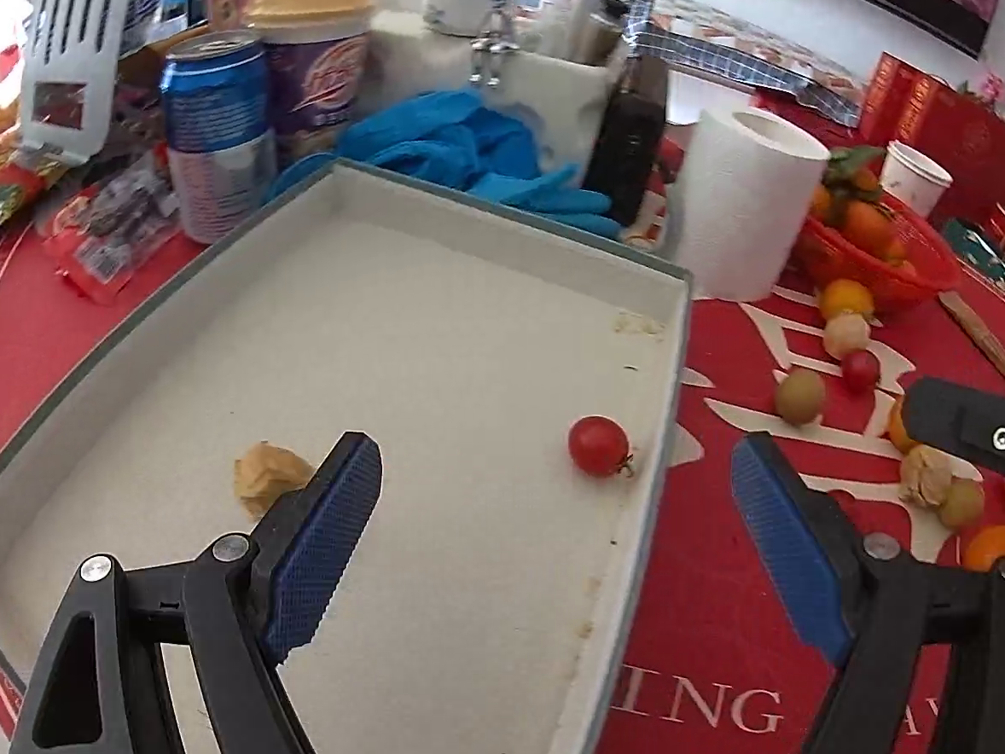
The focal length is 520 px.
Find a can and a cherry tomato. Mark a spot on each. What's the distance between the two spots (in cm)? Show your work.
Can: at (215, 129), depth ≈ 20.8 cm
Cherry tomato: at (599, 446), depth ≈ 18.7 cm
Difference across the image ≈ 22.9 cm
Depth difference = 20.8 − 18.7 = 2.1 cm
Straight-line distance = √(difference across the image² + depth difference²) = √(22.9² + 2.1²) = 23.0 cm
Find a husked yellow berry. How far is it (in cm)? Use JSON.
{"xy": [270, 476], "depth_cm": 13.8}
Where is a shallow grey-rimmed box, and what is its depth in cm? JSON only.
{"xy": [676, 368], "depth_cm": 20.1}
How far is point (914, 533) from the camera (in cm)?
18.9
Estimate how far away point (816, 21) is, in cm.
152.6
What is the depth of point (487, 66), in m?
0.28
